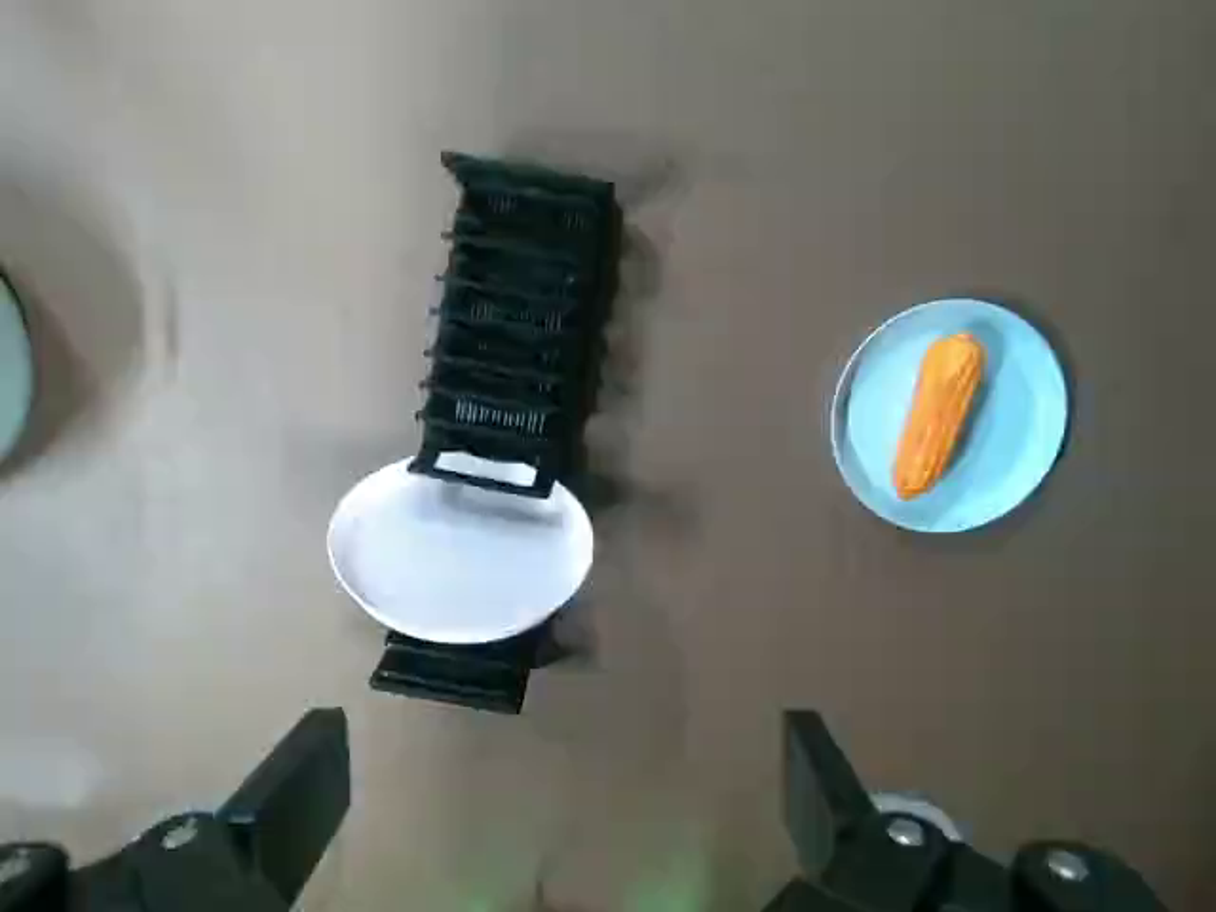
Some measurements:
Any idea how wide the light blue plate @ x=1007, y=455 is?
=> Approximately 0.185 m.
